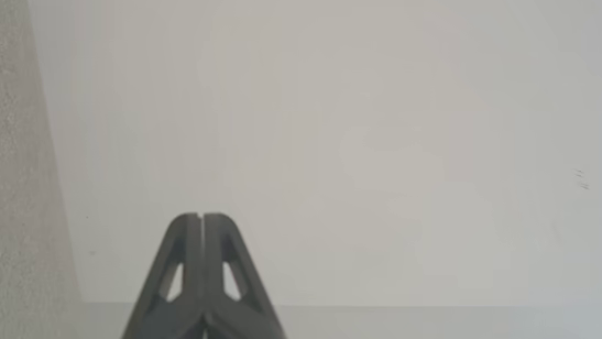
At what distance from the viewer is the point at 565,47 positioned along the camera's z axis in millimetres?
530

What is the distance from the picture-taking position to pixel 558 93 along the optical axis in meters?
0.556

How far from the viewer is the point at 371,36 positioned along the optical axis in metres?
0.523

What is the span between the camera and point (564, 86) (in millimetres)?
553

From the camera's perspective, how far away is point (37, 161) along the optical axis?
355 millimetres

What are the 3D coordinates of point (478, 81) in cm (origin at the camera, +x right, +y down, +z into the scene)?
(16.6, -8.5, 54.6)

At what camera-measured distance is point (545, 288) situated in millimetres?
693

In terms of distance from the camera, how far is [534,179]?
61.1 centimetres

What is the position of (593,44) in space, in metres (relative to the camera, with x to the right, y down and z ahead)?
(0.262, -0.114, 0.529)

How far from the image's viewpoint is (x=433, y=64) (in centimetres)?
53.7

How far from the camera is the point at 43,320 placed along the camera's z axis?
1.195ft

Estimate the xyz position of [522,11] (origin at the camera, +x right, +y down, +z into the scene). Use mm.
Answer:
(194, -141, 509)
